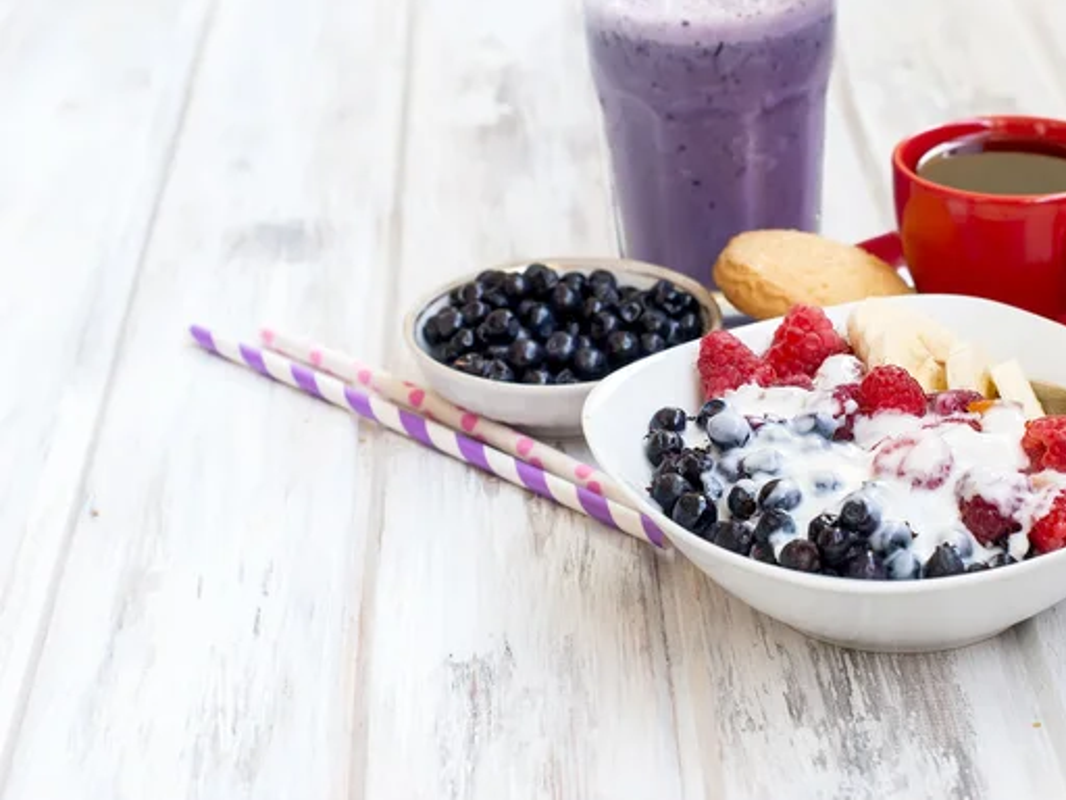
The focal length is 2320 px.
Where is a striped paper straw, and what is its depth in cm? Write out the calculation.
Location: (429, 434)
Edges: (192, 330), (667, 542)
Size in pixels = sqrt((667 - 192)^2 + (542 - 330)^2) = 520 px
Actual size: about 16.9 cm
Depth = focal length * actual size / size in pixels = 2320 * 16.9 / 520 = 75.4 cm
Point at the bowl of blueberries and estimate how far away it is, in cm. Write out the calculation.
Location: (550, 334)
Edges: (417, 359), (713, 301)
Size in pixels = sqrt((713 - 417)^2 + (359 - 301)^2) = 302 px
Actual size: about 9.9 cm
Depth = focal length * actual size / size in pixels = 2320 * 9.9 / 302 = 76.1 cm
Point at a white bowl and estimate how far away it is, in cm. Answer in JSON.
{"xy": [927, 596], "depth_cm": 60.8}
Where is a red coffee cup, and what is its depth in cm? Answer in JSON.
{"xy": [1025, 230], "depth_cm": 75.9}
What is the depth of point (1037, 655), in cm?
65.2
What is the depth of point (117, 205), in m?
0.949
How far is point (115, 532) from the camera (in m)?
0.728
